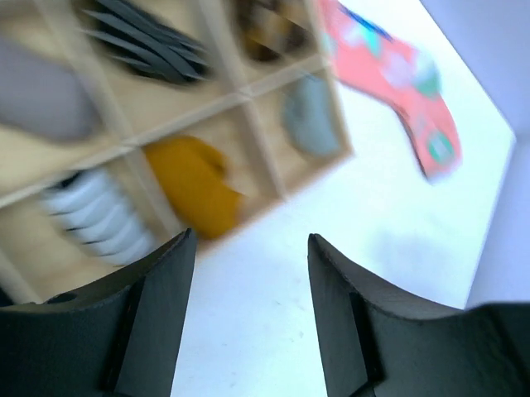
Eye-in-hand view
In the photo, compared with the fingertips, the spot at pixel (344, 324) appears lower.
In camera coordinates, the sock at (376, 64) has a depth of 0.425 meters.
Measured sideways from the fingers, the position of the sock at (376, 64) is 0.150 meters to the right.
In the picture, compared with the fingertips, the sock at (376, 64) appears higher.
